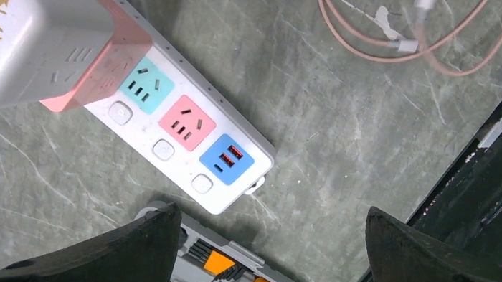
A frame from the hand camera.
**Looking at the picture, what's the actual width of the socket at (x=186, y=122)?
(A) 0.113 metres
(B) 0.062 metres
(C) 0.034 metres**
(C) 0.034 metres

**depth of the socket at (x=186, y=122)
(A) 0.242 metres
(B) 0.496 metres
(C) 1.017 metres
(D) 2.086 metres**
(A) 0.242 metres

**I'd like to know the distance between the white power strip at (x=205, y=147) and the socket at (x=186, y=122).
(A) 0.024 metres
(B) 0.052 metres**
(A) 0.024 metres

